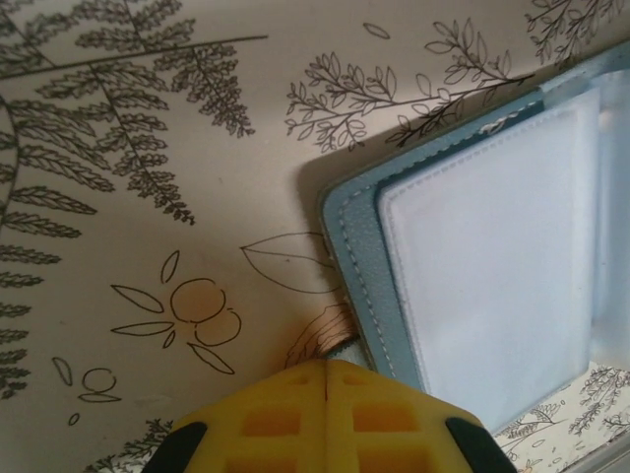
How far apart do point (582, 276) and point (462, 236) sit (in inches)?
2.09

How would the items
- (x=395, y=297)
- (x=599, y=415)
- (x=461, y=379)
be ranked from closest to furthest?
1. (x=395, y=297)
2. (x=461, y=379)
3. (x=599, y=415)

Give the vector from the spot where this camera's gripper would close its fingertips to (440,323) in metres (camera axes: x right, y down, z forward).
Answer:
(0.029, -0.012, 0.004)

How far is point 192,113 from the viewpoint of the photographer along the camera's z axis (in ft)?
0.212

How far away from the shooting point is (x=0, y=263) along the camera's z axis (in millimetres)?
62

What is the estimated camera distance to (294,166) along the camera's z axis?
74 millimetres

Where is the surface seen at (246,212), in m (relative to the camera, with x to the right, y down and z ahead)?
(-0.014, -0.005, 0.074)

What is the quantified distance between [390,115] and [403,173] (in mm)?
12

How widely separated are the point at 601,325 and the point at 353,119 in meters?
0.116

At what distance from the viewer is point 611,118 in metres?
0.098

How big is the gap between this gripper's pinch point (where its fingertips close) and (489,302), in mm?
48

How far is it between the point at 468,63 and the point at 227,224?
0.197 ft

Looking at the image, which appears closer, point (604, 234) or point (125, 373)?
point (125, 373)

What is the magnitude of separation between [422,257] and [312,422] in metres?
0.044

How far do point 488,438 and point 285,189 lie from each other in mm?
54

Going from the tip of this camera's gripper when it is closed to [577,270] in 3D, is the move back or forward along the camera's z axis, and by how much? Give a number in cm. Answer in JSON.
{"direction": "forward", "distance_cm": 1.9}

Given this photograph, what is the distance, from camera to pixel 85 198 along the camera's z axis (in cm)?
6.3

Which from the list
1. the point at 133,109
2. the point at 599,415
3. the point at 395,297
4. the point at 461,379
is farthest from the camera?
the point at 599,415

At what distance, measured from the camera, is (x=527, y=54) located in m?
0.085

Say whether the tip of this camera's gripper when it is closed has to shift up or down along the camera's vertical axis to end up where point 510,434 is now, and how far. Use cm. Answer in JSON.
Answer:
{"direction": "down", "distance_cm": 3.9}

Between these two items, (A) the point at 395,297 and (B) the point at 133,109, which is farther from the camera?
(A) the point at 395,297

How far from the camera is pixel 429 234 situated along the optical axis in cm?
8.7

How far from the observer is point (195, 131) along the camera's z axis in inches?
2.58

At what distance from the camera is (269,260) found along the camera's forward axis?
8.0cm

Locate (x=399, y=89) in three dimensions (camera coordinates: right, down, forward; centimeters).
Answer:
(1.6, -3.0, 7.7)

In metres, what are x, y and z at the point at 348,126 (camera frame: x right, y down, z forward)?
(0.006, -0.022, 0.076)

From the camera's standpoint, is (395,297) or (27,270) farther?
(395,297)
